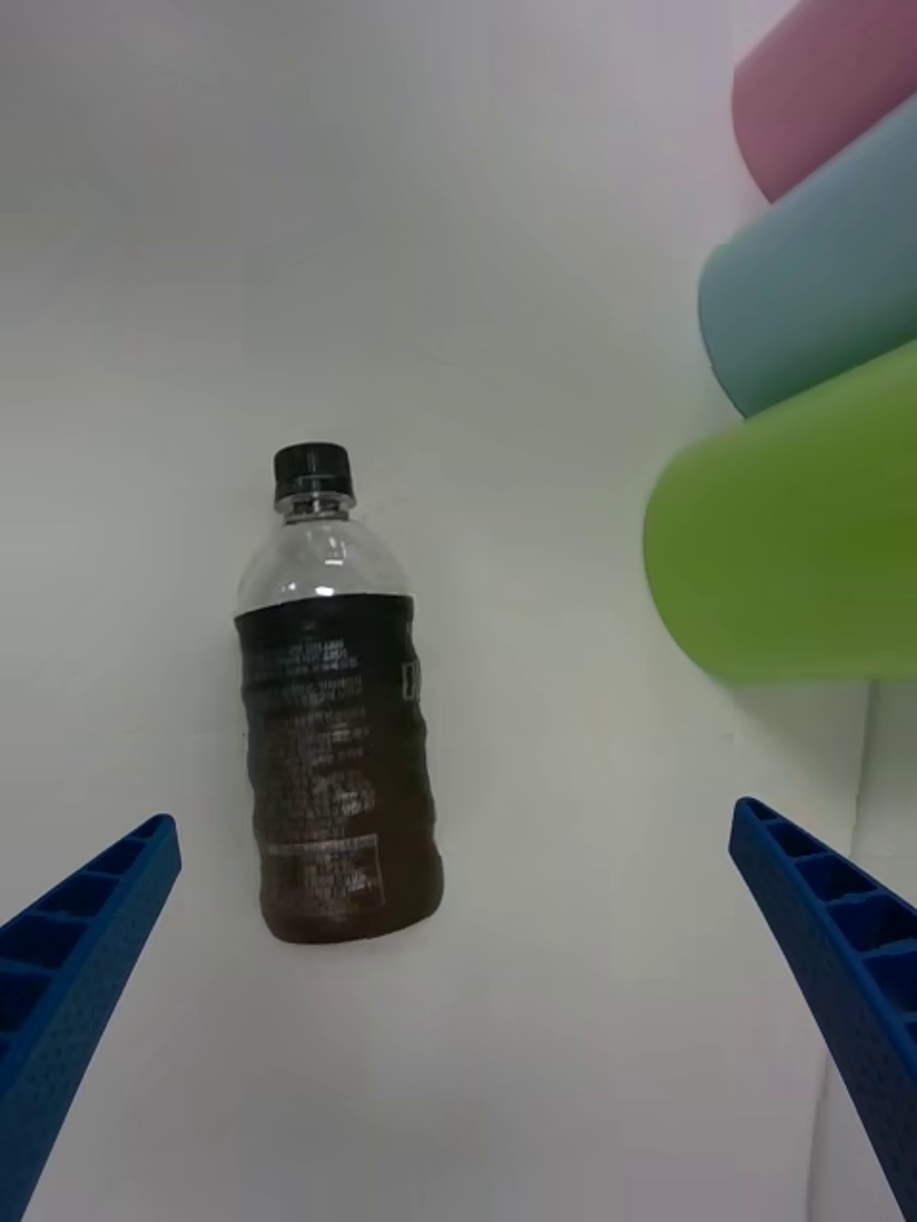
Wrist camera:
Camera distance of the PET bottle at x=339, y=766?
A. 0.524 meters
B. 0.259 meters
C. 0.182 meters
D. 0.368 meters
B.
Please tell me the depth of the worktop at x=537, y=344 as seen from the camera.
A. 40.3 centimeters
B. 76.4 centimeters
A.
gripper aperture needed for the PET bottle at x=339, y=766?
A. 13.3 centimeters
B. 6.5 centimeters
B.
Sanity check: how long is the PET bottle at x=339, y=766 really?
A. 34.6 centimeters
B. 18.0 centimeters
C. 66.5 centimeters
B.
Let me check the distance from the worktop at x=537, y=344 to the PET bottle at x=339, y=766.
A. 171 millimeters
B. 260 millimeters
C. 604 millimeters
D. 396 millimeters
B.
